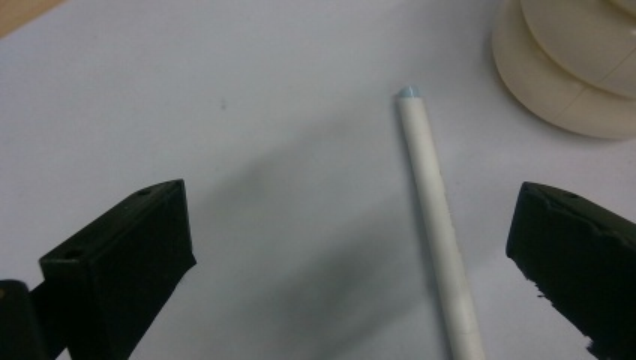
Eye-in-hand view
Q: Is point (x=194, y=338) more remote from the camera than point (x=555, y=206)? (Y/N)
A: Y
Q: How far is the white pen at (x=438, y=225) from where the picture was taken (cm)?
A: Around 14.9cm.
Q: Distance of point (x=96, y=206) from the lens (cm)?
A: It's roughly 18.9cm from the lens.
